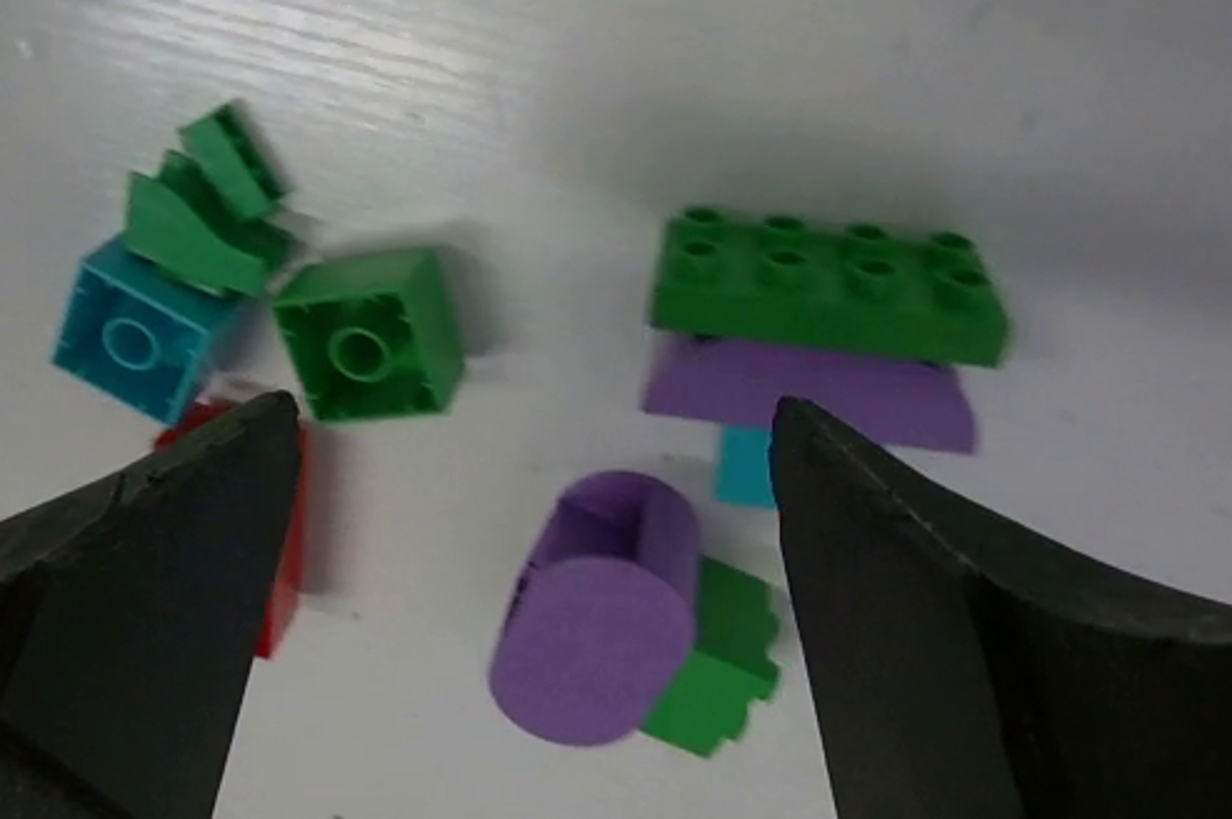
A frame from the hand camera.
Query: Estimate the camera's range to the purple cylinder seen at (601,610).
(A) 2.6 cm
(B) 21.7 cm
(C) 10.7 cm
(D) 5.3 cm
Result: B
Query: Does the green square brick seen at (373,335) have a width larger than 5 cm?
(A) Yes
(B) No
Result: B
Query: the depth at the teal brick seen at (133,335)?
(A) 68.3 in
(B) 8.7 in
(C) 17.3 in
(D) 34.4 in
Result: B
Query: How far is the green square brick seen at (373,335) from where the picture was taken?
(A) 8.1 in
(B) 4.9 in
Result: A
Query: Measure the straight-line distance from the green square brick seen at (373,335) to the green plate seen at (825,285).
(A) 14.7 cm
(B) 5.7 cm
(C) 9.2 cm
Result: C
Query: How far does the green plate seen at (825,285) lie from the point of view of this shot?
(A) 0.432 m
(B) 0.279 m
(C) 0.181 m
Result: C
